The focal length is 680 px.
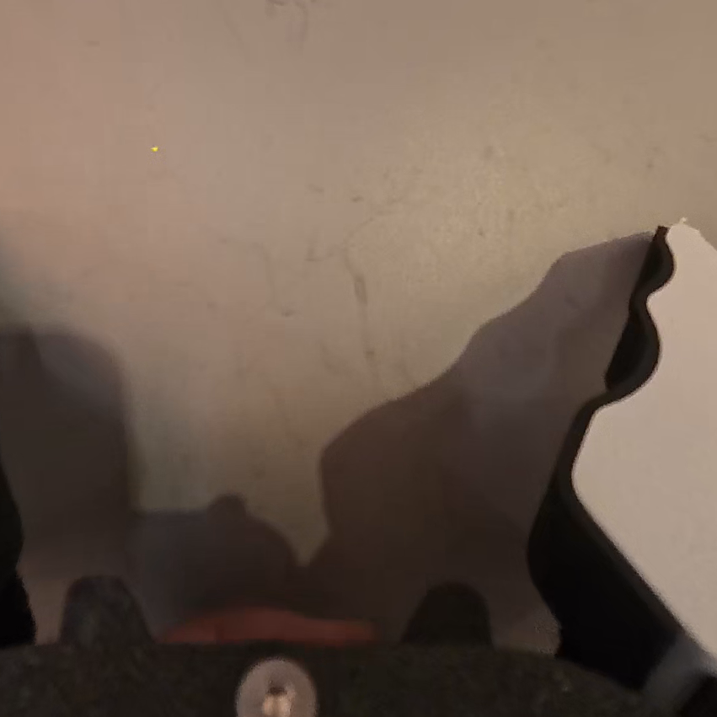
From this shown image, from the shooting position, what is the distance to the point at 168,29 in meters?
0.12

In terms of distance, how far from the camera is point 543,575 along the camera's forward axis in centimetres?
8.3

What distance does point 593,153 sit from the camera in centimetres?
13.7

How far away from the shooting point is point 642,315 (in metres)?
0.10

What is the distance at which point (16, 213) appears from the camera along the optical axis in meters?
0.12

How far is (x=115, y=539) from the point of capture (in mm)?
132

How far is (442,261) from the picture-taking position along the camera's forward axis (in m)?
0.14

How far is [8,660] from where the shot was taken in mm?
54

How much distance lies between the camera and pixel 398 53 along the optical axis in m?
0.13

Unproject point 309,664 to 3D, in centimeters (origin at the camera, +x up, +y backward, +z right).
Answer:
(-2.2, -5.7, -0.4)
